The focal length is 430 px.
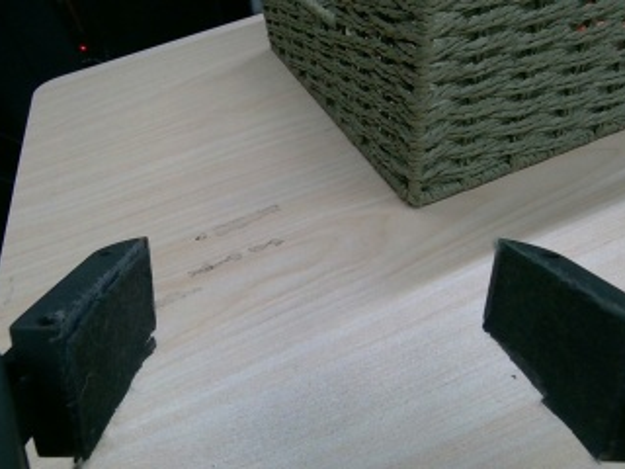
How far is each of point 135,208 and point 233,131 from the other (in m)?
0.094

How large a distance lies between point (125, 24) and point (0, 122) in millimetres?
436

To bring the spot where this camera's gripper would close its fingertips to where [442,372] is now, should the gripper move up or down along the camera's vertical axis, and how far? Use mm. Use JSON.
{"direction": "down", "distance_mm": 47}

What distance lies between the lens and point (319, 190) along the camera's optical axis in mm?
255

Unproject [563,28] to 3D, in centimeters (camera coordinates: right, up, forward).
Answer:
(11.1, 9.2, 19.6)

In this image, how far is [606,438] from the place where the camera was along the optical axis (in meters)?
0.074

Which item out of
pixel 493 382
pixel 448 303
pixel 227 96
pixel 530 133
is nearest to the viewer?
pixel 493 382

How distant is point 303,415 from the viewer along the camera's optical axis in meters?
0.165

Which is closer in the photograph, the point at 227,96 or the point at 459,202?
the point at 459,202

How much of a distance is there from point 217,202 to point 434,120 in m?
0.134

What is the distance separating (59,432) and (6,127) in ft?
4.473

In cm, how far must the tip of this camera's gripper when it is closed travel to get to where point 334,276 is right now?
9.8

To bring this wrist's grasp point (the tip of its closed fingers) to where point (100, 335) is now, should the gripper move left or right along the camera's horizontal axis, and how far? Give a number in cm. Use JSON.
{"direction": "left", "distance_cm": 3.8}

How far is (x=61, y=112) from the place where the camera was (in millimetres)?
379

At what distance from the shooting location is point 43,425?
64mm

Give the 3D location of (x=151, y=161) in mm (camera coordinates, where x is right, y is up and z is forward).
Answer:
(-118, 54, 302)

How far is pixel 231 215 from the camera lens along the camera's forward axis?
0.250 metres

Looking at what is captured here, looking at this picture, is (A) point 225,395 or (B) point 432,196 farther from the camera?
(B) point 432,196

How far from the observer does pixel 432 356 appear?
176 millimetres

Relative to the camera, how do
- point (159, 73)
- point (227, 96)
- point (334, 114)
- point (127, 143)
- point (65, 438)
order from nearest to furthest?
point (65, 438), point (334, 114), point (127, 143), point (227, 96), point (159, 73)

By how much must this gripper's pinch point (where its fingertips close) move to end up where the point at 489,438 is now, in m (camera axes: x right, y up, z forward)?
(0.060, -0.064, 0.039)

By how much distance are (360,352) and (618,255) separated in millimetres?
125

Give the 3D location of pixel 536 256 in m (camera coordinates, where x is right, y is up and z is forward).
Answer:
(0.045, -0.005, 0.089)

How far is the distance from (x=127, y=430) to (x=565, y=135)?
26.1 cm

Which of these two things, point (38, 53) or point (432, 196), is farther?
point (38, 53)

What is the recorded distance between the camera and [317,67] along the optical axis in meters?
0.301

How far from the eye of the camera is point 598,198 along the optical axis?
224 millimetres
